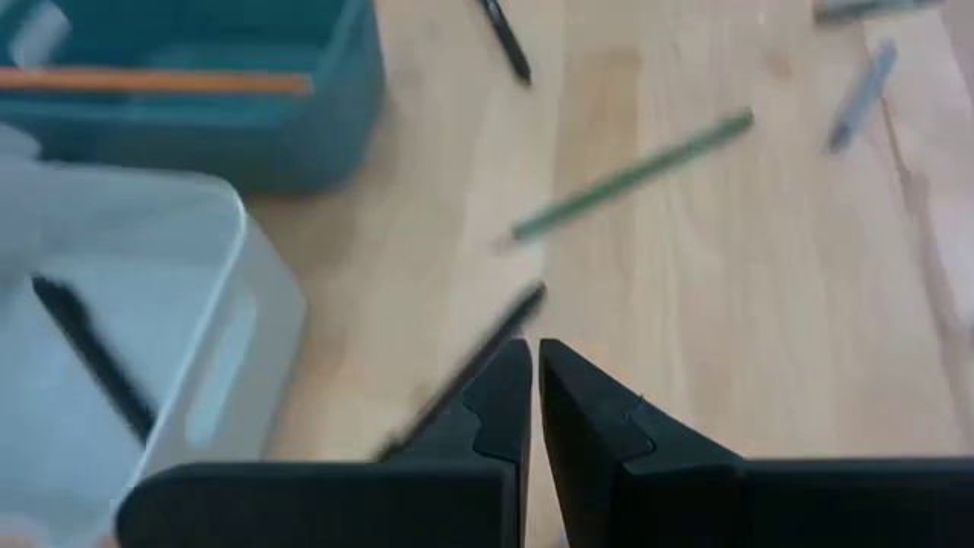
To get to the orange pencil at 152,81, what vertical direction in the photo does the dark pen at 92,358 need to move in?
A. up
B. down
A
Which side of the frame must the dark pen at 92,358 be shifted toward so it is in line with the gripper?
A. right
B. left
A
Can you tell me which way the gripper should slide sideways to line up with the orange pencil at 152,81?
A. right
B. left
B
